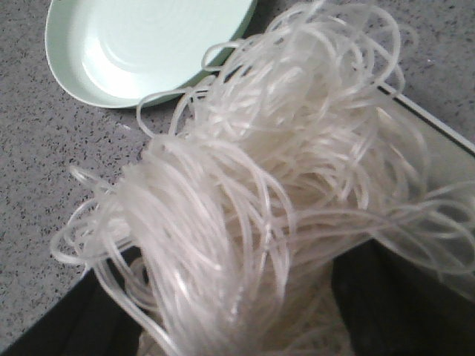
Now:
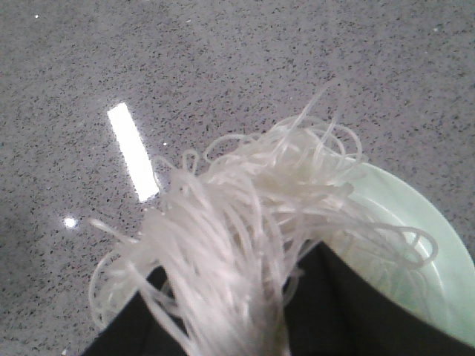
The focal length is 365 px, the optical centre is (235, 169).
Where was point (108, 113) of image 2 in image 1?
out of view
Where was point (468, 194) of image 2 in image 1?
out of view
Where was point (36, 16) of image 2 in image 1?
out of view
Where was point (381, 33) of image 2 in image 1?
out of view
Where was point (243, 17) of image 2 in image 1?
out of view
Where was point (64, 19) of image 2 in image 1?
out of view
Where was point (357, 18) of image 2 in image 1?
out of view
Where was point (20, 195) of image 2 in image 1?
out of view
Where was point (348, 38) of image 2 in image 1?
out of view
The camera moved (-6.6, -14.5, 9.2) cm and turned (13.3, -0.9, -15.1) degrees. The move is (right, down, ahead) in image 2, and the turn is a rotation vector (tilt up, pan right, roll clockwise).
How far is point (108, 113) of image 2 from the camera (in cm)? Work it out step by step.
In image 1: out of view, so can't triangulate
Depth by eye ≈ 35.4 cm
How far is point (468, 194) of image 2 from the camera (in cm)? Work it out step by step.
In image 1: out of view, so can't triangulate
Depth by eye ≈ 22.1 cm
